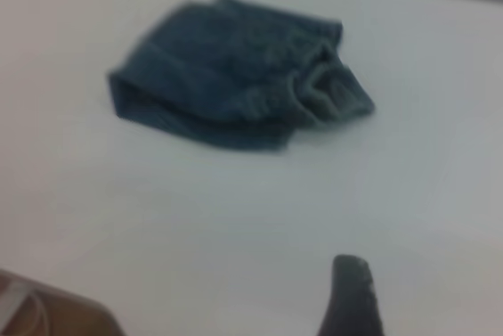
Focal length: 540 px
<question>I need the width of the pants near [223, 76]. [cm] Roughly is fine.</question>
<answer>~31 centimetres</answer>
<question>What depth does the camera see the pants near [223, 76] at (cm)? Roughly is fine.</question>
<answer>~64 centimetres</answer>
